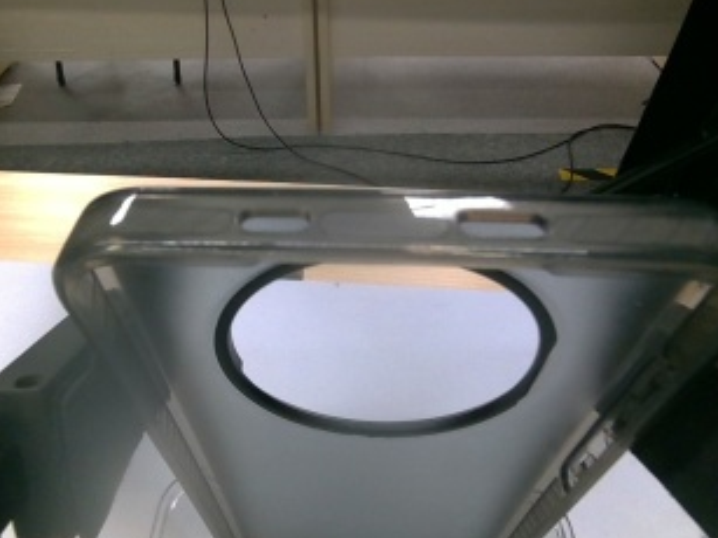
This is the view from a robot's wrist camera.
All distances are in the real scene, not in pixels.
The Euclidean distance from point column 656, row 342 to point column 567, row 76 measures 1.97 metres.
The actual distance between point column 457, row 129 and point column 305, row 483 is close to 1.58 metres.
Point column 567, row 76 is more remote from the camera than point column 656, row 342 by 1.72 metres.
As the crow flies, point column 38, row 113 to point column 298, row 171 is 0.97 metres.
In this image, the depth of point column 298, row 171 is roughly 1.45 metres.
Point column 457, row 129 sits 1.58 metres from the camera.
